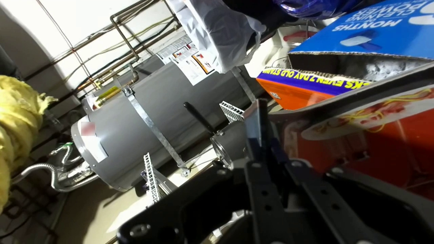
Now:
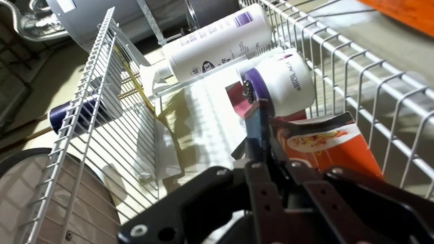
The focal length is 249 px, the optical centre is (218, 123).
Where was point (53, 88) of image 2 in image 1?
[81, 231]
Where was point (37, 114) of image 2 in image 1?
out of view
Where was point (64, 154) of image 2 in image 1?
out of view
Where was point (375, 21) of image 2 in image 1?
hidden
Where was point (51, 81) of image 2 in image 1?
[75, 223]
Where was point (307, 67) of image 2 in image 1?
hidden
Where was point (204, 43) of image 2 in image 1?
hidden
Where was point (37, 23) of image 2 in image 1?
[69, 175]
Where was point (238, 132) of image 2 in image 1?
hidden
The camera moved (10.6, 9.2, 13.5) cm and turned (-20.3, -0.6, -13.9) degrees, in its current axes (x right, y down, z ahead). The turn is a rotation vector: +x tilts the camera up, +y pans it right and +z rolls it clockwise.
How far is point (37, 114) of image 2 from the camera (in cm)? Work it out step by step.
Same point in image 1: out of view, so can't triangulate
Depth: about 136.6 cm
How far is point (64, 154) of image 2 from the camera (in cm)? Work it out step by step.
Same point in image 1: out of view, so can't triangulate
Depth: about 33.1 cm
